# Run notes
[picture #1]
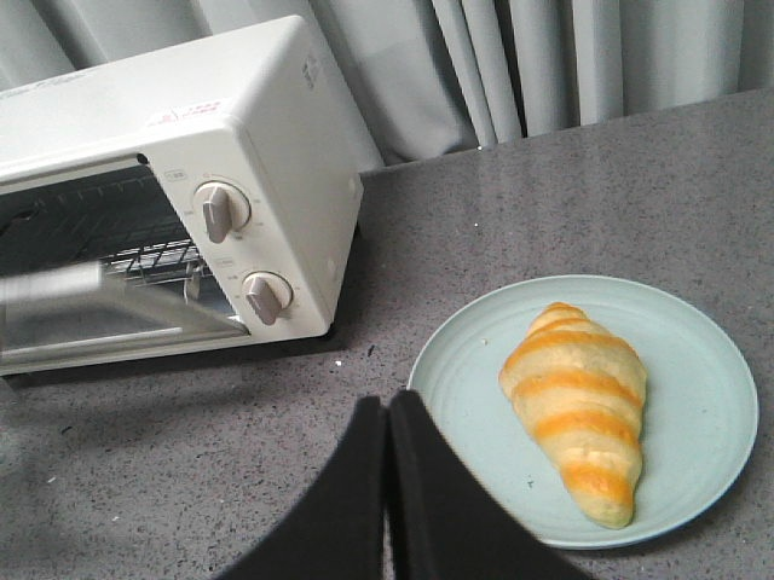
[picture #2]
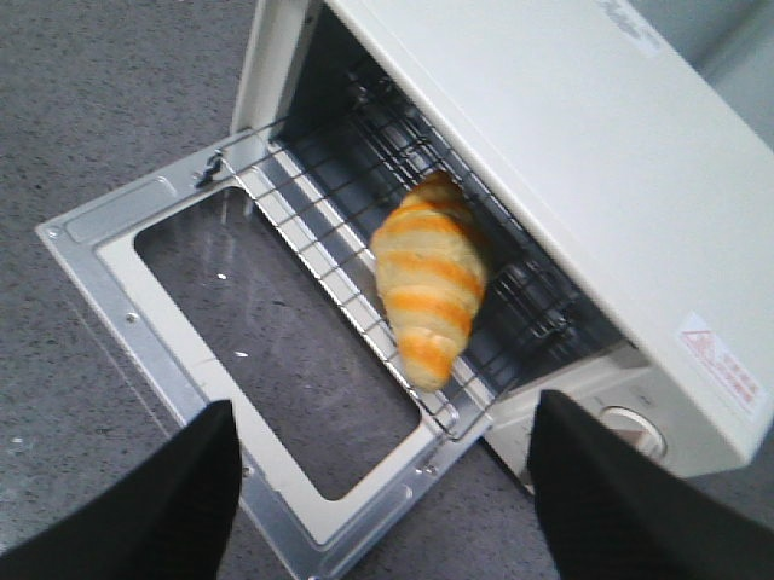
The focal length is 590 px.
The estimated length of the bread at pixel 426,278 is 111 millimeters.
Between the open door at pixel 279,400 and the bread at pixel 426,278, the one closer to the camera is the bread.
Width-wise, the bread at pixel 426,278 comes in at 71 millimeters.
